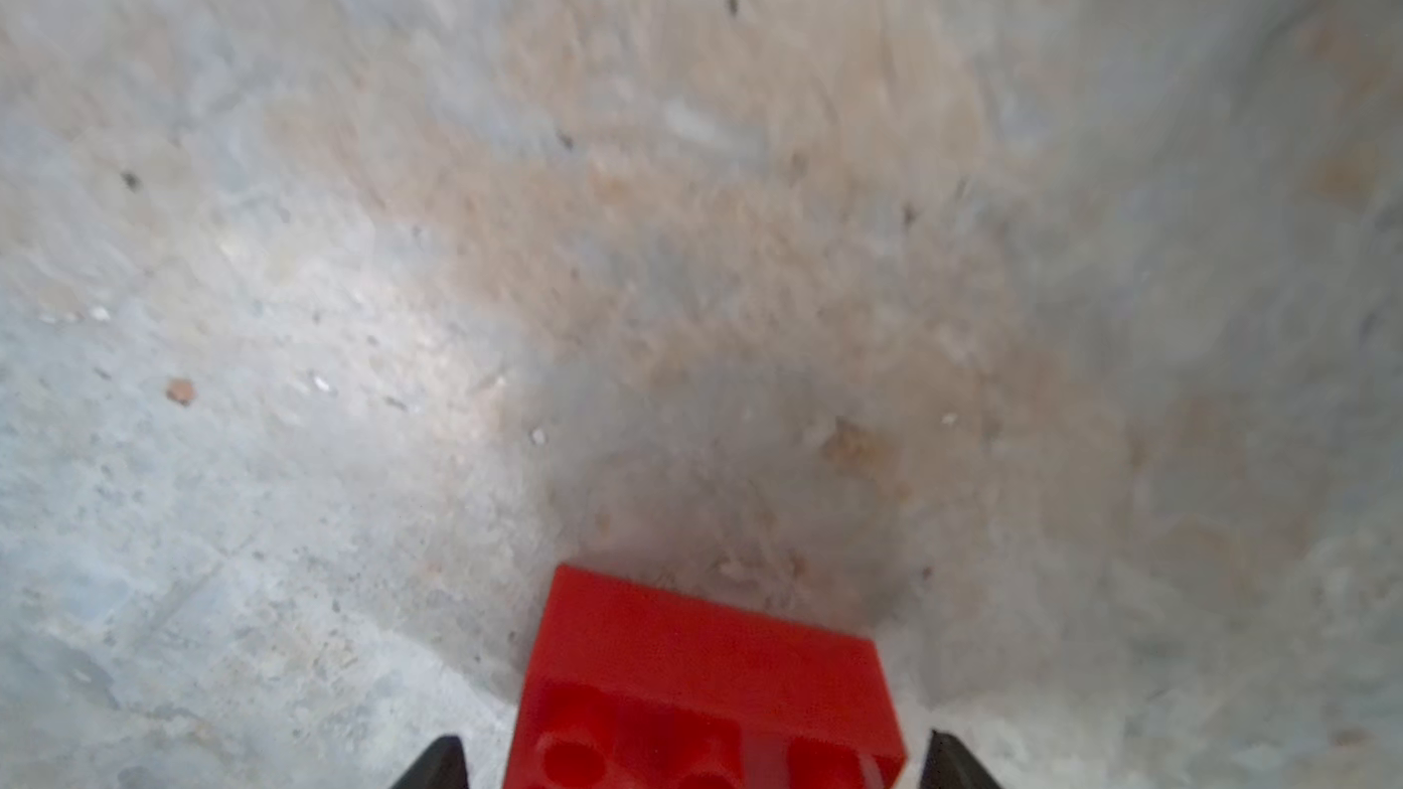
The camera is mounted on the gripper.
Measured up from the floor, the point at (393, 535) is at 0.0 in.
